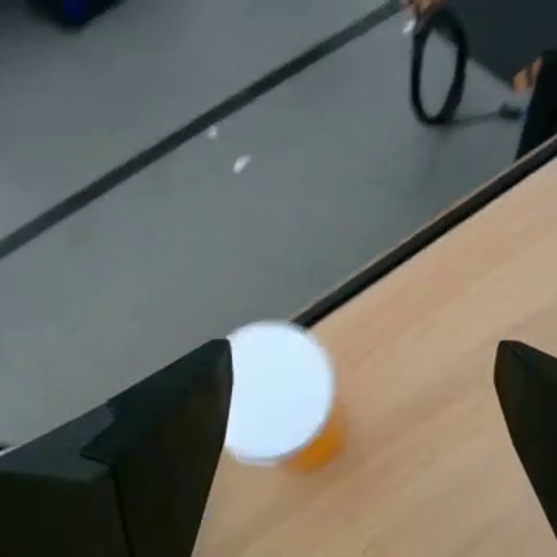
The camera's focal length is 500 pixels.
The gripper's remaining advance to be level with the white cap near (x=279, y=396) is 4.0 cm.
To aim the arm at the white cap near (x=279, y=396), jog it 2.2 cm to the left and 3.2 cm down.
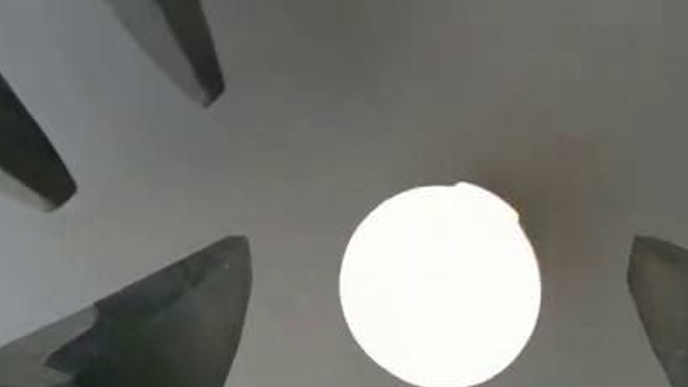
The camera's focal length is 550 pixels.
The gripper's remaining advance to be level with the cap near (x=439, y=284) is 1.2 cm.
To aim the arm at the cap near (x=439, y=284), jog it 0.0 cm to the left and 1.1 cm down.
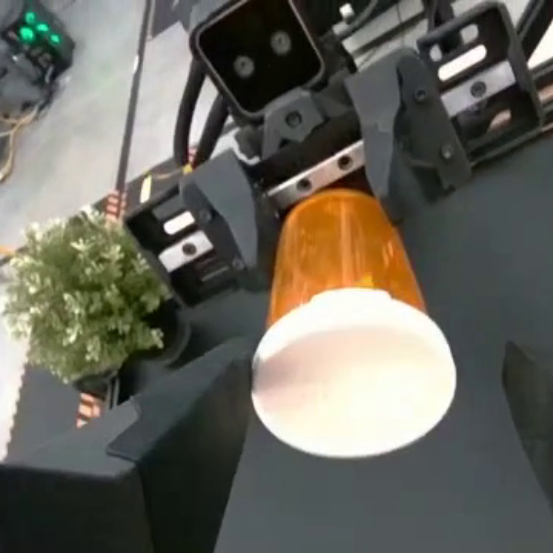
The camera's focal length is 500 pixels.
To aim the arm at the cap near (x=355, y=378), jog it 0.5 cm to the left and 0.1 cm down.
